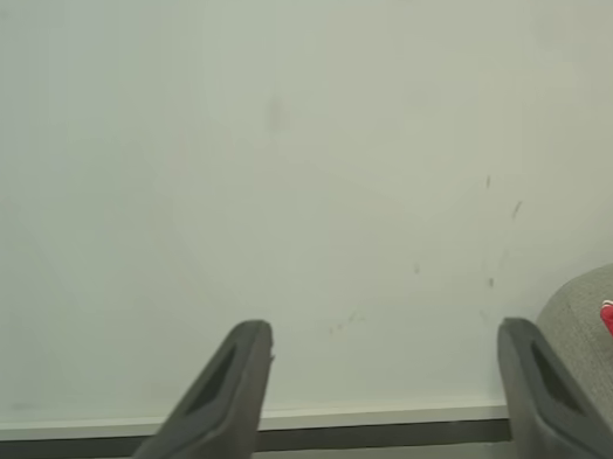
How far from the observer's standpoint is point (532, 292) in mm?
665

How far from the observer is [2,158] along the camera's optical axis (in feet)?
2.430

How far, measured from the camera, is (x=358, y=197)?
0.673m

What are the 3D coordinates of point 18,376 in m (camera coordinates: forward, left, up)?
(0.849, 0.403, -0.210)

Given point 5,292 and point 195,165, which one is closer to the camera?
point 195,165

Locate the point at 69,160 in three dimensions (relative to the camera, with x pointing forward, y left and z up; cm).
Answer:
(72.7, 26.8, 7.6)

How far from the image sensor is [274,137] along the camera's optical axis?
0.671 meters

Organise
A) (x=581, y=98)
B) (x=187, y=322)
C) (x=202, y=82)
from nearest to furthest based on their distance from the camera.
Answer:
(x=581, y=98) < (x=202, y=82) < (x=187, y=322)

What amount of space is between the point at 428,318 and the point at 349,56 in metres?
0.319

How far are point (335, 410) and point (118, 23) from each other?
528 millimetres

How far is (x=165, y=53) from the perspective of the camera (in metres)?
0.666

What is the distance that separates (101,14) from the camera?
66.7 centimetres

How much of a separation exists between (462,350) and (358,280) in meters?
0.166

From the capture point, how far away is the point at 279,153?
0.675 metres

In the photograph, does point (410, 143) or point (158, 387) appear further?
point (158, 387)

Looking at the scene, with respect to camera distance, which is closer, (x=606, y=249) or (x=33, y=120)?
(x=606, y=249)

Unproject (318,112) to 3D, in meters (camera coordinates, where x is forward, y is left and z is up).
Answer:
(0.652, -0.017, 0.127)

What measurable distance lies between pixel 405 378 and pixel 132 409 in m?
0.396

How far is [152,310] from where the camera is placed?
773 millimetres

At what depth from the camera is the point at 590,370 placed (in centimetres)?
39.1

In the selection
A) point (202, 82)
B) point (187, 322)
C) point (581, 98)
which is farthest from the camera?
point (187, 322)

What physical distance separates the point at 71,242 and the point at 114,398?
23.5cm

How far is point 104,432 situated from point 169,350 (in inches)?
7.16
